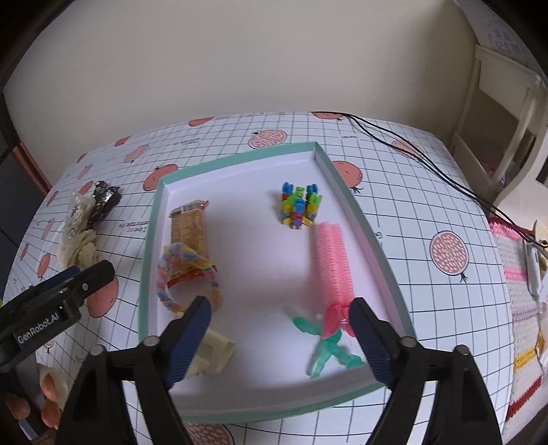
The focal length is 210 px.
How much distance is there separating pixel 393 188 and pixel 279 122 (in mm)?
253

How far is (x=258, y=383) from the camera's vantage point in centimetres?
14.6

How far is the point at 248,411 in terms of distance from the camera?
0.131 meters

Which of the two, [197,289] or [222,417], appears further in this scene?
[197,289]

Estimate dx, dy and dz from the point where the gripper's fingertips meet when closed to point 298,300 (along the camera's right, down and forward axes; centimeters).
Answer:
(1.7, 1.6, 5.5)

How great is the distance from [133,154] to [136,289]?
367mm

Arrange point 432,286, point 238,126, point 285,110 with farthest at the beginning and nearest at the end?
point 285,110 > point 238,126 > point 432,286

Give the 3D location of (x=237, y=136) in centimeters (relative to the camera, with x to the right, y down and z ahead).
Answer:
(-7.5, -19.6, 35.2)

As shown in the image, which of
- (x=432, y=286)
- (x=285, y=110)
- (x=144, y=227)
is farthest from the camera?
(x=285, y=110)

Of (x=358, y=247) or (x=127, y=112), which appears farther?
(x=127, y=112)

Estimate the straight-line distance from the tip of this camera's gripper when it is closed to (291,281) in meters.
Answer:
0.066

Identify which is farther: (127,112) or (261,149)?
(127,112)

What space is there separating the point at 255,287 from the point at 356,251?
10.7cm

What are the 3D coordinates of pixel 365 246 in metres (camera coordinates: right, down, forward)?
(0.087, 0.005, 0.199)

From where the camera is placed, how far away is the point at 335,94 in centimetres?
36.8

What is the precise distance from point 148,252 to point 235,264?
10.0 cm

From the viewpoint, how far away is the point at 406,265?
0.194 metres

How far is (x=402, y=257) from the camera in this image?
0.199 meters

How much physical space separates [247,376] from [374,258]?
0.512ft

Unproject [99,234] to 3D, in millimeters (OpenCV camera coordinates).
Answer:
(-297, -12, 257)

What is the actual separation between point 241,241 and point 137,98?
556mm

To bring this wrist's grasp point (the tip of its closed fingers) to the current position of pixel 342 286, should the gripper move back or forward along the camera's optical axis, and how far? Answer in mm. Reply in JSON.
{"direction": "forward", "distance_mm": 27}

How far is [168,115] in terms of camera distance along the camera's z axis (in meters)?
0.429

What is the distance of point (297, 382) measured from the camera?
14.5 centimetres

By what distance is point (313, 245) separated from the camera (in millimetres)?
213

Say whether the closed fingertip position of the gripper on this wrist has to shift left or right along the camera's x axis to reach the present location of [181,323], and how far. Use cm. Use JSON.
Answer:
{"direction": "left", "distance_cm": 4.3}

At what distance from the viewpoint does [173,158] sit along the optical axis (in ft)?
1.112
